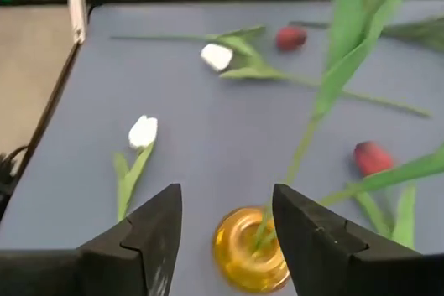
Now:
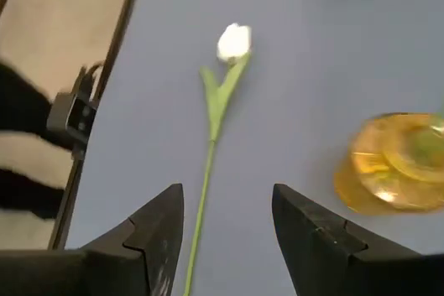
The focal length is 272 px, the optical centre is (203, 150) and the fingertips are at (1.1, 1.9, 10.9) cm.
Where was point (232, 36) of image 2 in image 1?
[141, 128]
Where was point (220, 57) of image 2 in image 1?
[130, 146]
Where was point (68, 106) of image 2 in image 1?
out of view
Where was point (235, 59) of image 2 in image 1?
[143, 147]
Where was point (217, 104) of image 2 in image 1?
[126, 188]
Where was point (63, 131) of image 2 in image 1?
out of view
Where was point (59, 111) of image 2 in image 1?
out of view
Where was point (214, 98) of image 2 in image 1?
[123, 182]
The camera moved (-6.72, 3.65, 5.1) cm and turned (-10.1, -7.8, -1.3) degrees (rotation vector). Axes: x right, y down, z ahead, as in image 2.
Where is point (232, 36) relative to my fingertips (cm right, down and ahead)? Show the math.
Same point in image 1: (141, 128)
Lens distortion: small
Without the rotation = (141, 128) rotated by (10.1, 7.8, 1.3) degrees = (179, 78)
Parallax in x = 179 - 232 = -53 px
Pixels from centre = 179 - 203 = -24 px
Depth = (focal length * move right - pixels from centre * move ahead) / parallax = (272 * (-6.72) - (-24) * 5.1) / (-53) = (-1827.84 - (-122.4)) / (-53) = -1705.44 / (-53) = 32.2 cm
Right of the camera = (x - centre x) * depth / focal length = (232 - 203) * 32.2 / 272 = 3.4 cm
Down from the camera = (y - centre y) * depth / focal length = (36 - 150) * 32.2 / 272 = -13.5 cm
From the fingertips = (right, down, depth) - fingertips = (3.4, -13.5, 32.2) - (1.1, 1.9, 10.9) = (2.3, -15.4, 21.3) cm
Would closing now pinch that exact spot? no
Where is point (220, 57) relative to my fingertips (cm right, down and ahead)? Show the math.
Same point in image 1: (130, 146)
Lens distortion: small
Without the rotation = (130, 146) rotated by (10.1, 7.8, 1.3) degrees = (168, 97)
Parallax in x = 168 - 220 = -52 px
Pixels from centre = 168 - 203 = -35 px
Depth = (focal length * move right - pixels from centre * move ahead) / parallax = (272 * (-6.72) - (-35) * 5.1) / (-52) = (-1827.84 - (-178.5)) / (-52) = -1649.34 / (-52) = 31.7 cm
Right of the camera = (x - centre x) * depth / focal length = (220 - 203) * 31.7 / 272 = 2.0 cm
Down from the camera = (y - centre y) * depth / focal length = (57 - 150) * 31.7 / 272 = -10.8 cm
From the fingertips = (right, down, depth) - fingertips = (2.0, -10.8, 31.7) - (1.1, 1.9, 10.9) = (0.9, -12.7, 20.8) cm
Would closing now pinch that exact spot? no
